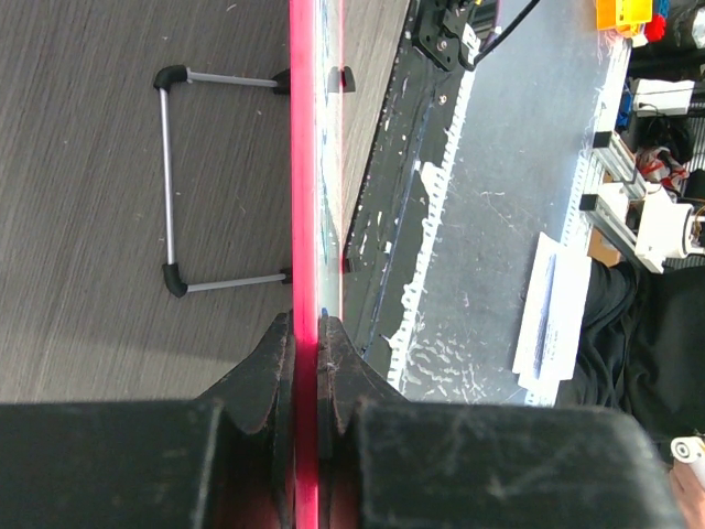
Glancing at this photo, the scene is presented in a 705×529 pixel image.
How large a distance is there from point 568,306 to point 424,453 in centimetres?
87.8

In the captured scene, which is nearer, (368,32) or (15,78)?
(15,78)

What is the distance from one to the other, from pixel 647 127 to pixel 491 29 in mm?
3546

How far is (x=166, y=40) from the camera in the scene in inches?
12.31

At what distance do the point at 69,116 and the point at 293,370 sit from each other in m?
0.27

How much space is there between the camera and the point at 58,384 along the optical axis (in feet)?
0.94

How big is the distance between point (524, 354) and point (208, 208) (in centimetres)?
57.1

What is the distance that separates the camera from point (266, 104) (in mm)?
375

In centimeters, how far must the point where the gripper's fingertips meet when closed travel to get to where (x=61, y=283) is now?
21.2

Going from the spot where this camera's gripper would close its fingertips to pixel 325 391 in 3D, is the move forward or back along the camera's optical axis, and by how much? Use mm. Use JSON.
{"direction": "back", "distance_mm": 63}

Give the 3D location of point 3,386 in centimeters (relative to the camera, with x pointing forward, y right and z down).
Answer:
(26.3, -20.7, 7.2)

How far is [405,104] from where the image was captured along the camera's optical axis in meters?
0.50

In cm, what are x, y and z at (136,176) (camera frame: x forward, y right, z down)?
(30.7, -14.5, -5.9)

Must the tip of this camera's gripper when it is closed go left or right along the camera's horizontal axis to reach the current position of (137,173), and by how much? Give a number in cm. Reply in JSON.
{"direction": "left", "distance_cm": 12.9}

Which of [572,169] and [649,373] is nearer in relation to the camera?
[572,169]

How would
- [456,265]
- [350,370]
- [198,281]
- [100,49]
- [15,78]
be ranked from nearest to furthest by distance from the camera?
[350,370]
[15,78]
[100,49]
[198,281]
[456,265]

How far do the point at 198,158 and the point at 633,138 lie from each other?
3759 millimetres

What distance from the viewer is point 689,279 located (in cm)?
109.0

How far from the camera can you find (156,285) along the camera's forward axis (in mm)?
325

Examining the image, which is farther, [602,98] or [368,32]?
[602,98]

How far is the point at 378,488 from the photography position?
31mm

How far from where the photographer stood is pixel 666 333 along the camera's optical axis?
1.09 metres

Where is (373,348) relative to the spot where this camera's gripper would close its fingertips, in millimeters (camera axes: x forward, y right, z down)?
(349, 37, 69)

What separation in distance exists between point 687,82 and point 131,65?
370.3 cm

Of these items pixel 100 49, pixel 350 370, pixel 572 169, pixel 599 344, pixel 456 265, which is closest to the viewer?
pixel 350 370

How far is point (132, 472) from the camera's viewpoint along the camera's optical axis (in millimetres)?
30

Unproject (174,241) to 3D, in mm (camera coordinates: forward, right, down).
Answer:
(330, -127, -16)
